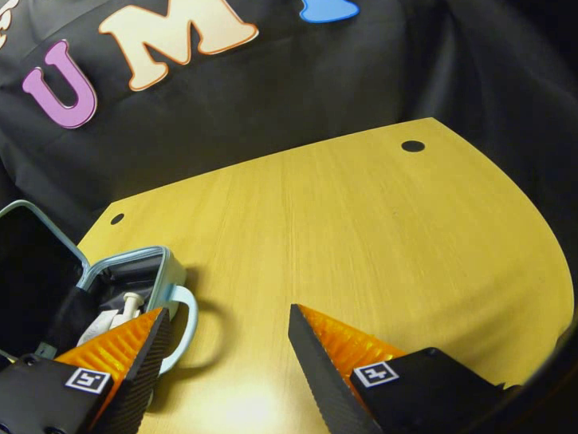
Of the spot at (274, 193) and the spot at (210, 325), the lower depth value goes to the spot at (210, 325).
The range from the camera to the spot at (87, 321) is 33 centimeters.
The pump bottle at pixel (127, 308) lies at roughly 34 centimeters from the camera.
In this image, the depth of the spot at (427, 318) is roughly 26 centimeters.
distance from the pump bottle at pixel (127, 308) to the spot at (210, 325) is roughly 15 centimeters
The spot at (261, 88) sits 58 centimeters from the camera.
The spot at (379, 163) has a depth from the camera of 54 centimeters.
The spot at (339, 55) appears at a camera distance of 53 centimeters.
